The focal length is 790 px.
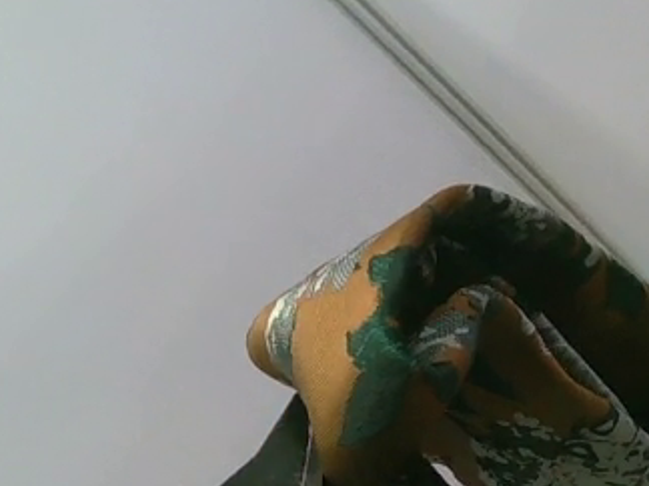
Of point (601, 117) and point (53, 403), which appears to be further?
point (601, 117)

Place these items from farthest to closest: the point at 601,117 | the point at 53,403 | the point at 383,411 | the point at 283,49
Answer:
the point at 283,49 > the point at 601,117 > the point at 53,403 > the point at 383,411

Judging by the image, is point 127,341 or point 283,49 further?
point 283,49

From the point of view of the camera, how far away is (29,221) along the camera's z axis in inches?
33.95

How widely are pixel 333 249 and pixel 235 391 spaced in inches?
8.43

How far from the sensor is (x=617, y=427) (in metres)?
0.122

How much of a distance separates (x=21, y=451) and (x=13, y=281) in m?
0.180

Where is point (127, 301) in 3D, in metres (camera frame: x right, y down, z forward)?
(-0.219, 0.066, 0.884)

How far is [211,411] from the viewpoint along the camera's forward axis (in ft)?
2.946

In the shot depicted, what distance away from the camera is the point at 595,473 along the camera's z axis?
129 mm

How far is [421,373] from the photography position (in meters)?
0.094

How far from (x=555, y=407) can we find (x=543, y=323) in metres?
0.014

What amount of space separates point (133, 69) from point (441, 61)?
39.1cm

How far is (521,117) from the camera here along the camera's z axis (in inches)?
40.56

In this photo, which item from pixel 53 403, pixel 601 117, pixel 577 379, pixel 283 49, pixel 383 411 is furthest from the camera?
pixel 283 49

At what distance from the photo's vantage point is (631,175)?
38.68 inches

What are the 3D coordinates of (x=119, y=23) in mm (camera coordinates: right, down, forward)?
(-234, -251, 930)

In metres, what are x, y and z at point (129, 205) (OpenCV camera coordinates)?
(-0.219, -0.041, 0.902)

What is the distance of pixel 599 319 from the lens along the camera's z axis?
12.0cm

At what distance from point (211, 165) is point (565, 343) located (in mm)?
851

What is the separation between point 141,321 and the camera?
0.886 m

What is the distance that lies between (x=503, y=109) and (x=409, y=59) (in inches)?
5.51

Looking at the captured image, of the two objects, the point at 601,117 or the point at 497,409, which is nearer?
the point at 497,409
